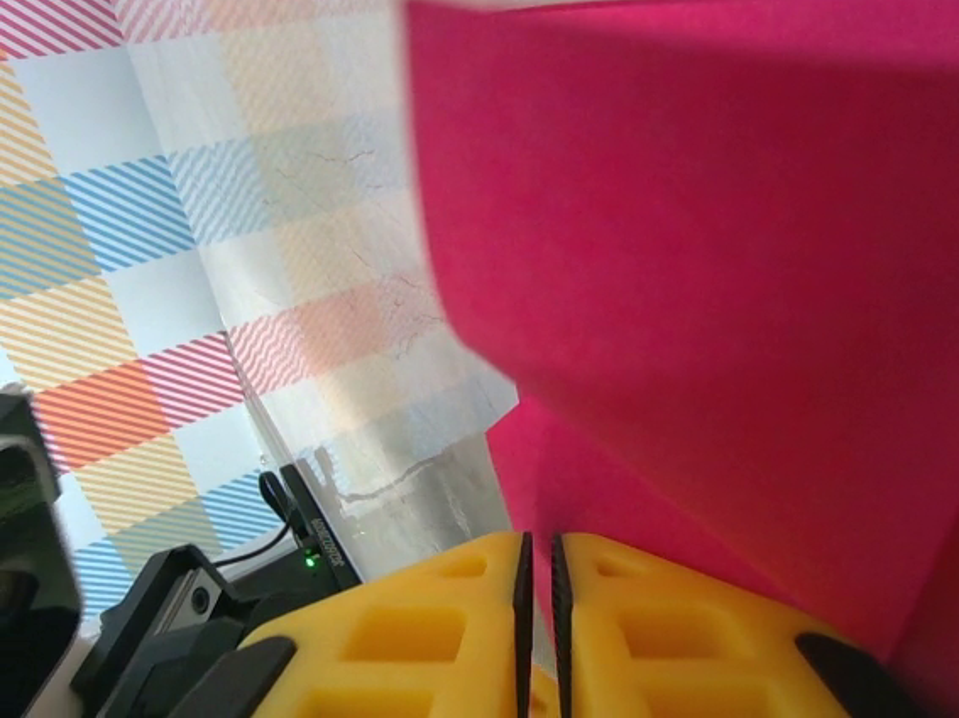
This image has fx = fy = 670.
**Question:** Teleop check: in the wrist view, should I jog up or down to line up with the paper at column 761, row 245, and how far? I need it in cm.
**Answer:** 5.4 up

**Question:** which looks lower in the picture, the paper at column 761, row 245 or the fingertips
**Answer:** the fingertips

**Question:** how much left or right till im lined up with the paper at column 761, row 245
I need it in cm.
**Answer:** 1.7 right

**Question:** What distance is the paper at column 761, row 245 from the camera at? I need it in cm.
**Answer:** 5.4

